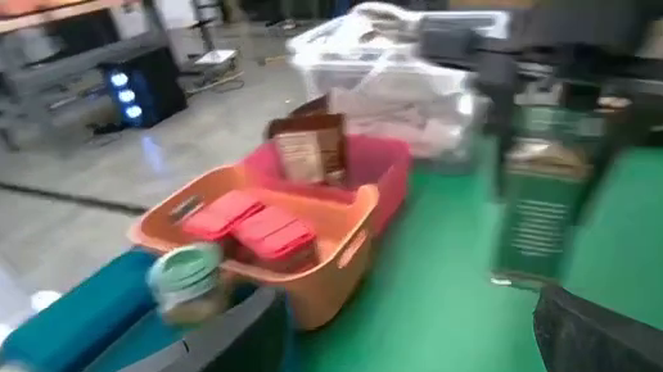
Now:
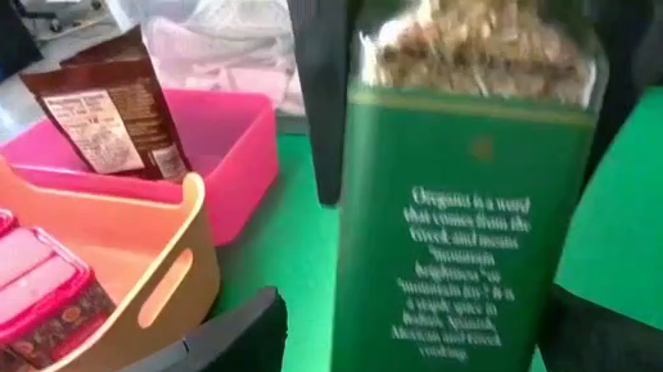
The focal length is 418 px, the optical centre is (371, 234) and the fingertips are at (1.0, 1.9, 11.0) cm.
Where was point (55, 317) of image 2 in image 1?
[297, 253]
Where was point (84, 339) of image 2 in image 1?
[312, 266]
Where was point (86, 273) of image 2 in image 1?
[313, 232]
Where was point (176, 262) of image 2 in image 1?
[358, 235]
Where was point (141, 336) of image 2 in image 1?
[336, 272]
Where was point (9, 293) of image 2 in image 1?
[275, 236]
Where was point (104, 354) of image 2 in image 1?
[318, 277]
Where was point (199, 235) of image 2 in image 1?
[370, 222]
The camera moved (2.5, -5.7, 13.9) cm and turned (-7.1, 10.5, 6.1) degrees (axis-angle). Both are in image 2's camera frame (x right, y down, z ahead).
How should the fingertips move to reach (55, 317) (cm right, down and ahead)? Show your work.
In image 1: (297, 253)
Lens distortion: small
Without the rotation = (297, 253) rotated by (7.1, -10.5, -6.1) degrees = (214, 213)
Parallax in x = 214 − 55 = 159 px
Pixels from centre = 214 − 371 = -157 px
Depth = (focal length × move right − pixels from centre × move ahead) / parallax = (418 × 2.5 − (-157) × 13.9) / 159 = (1045 − (-2182.3)) / 159 = 3227.3 / 159 = 20.3 cm
Right of the camera ≈ -15.5 cm
Down from the camera ≈ 4.1 cm
From the fingertips = (right, down, depth) − fingertips = (-15.5, 4.1, 20.3) − (1.0, 1.9, 11.0) = (-16.5, 2.2, 9.3) cm
Between the fingers? no
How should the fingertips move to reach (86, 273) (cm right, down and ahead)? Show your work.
In image 1: (313, 232)
Lens distortion: small
Without the rotation = (313, 232) rotated by (7.1, -10.5, -6.1) degrees = (229, 189)
Parallax in x = 229 − 86 = 143 px
Pixels from centre = 229 − 371 = -142 px
Depth = (focal length × move right − pixels from centre × move ahead) / parallax = (418 × 2.5 − (-142) × 13.9) / 143 = (1045 − (-1973.8)) / 143 = 3018.8 / 143 = 21.1 cm
Right of the camera ≈ -14.6 cm
Down from the camera ≈ 2.0 cm
From the fingertips = (right, down, depth) − fingertips = (-14.6, 2.0, 21.1) − (1.0, 1.9, 11.0) = (-15.6, 0.1, 10.1) cm
Between the fingers? no
